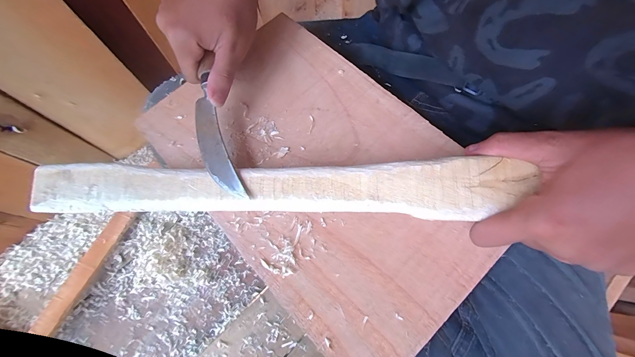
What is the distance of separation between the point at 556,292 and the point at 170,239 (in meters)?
0.471

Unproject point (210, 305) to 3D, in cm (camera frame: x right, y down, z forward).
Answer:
(-16.1, 19.0, 42.0)

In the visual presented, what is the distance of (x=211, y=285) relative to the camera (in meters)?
0.426

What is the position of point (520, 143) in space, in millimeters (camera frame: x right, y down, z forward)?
(139, -24, 192)

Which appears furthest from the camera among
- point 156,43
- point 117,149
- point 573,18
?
point 117,149

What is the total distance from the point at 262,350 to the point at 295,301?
24.1 cm

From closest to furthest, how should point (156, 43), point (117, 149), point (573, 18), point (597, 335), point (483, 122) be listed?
1. point (573, 18)
2. point (597, 335)
3. point (483, 122)
4. point (156, 43)
5. point (117, 149)

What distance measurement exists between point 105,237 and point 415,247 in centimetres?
44.5

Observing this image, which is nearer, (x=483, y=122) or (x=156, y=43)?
(x=483, y=122)

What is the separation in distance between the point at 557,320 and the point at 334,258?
0.559 ft

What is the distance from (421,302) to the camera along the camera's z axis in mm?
211

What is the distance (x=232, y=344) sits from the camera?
39.7 cm

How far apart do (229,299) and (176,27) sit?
36.1 centimetres

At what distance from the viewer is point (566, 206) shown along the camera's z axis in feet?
0.536

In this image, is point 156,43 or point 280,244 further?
point 156,43

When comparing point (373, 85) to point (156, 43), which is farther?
point (156, 43)

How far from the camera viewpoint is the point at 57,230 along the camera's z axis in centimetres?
45.0

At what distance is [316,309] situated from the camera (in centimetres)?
21.3

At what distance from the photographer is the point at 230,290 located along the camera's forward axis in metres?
0.426

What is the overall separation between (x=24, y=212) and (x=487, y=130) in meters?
0.629

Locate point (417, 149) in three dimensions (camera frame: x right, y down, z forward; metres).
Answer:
(0.091, -0.026, 0.255)

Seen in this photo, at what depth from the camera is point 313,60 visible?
11.76 inches

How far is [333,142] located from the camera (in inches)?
10.38
